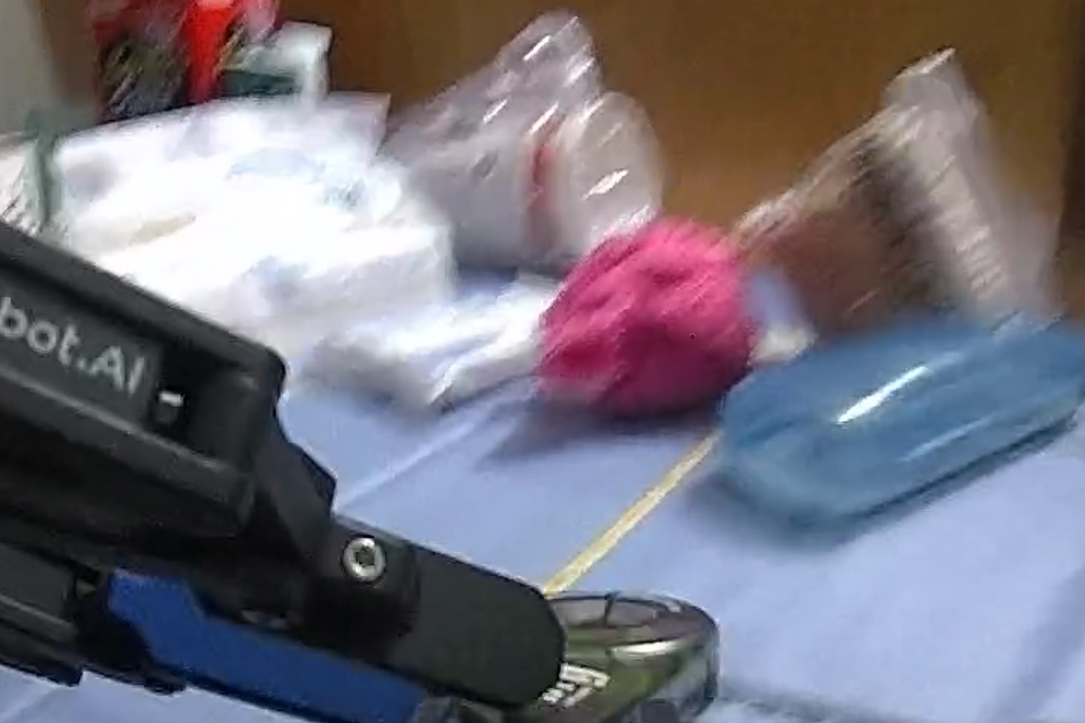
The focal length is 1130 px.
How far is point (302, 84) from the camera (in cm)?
55.1
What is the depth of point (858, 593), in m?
0.246
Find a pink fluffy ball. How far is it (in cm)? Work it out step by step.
Position in the image: (647, 329)
Endpoints: (546, 317), (752, 317)
Size in pixels = 752 - 546 = 206 px
Actual size ~ 6.0 cm
Depth = focal length * actual size / size in pixels = 1130 * 6.0 / 206 = 32.9 cm
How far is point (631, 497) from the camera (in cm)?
29.8
